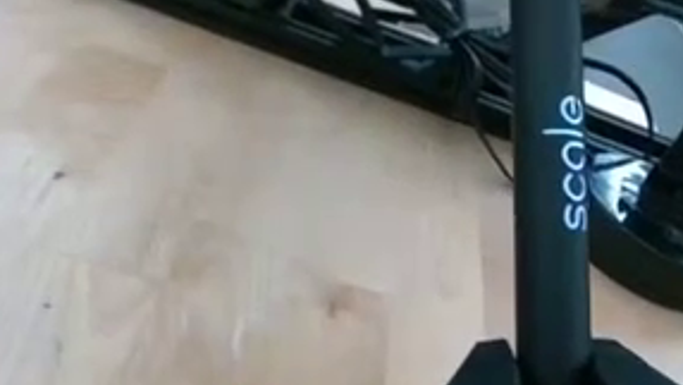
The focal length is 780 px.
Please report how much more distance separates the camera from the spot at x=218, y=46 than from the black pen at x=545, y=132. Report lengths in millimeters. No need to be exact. 418
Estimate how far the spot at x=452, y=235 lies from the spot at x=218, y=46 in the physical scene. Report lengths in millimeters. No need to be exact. 202
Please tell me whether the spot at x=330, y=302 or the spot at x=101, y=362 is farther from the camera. spot at x=330, y=302
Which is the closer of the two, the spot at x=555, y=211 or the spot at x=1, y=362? spot at x=555, y=211
